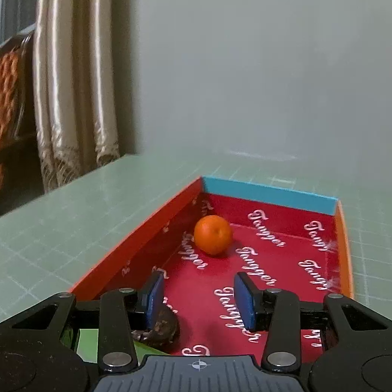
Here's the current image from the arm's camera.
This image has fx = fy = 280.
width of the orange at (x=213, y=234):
0.039 m.
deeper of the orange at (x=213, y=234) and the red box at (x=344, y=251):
The orange.
